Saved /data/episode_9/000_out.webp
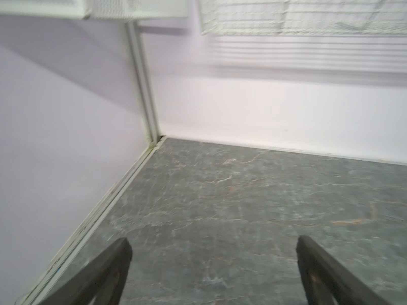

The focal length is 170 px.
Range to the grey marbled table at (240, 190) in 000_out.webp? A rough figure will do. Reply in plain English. I'd estimate 360 millimetres.
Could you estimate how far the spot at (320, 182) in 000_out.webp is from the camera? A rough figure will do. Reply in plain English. Its depth is about 366 millimetres.
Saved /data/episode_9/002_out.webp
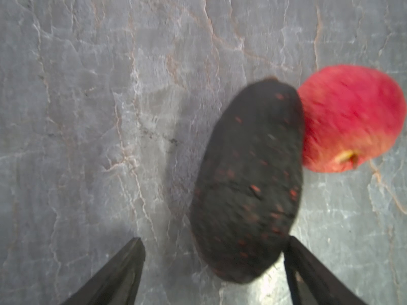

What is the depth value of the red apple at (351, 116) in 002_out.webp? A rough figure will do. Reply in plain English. I'd estimate 81 millimetres.
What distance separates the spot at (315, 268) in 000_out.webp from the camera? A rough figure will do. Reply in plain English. That's 77 millimetres.
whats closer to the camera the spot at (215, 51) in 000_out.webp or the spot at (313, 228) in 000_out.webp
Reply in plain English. The spot at (313, 228) in 000_out.webp, by the look of it.
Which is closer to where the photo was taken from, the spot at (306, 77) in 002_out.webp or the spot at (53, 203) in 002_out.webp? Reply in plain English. The spot at (53, 203) in 002_out.webp is in front.
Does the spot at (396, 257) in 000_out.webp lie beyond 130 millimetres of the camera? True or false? true
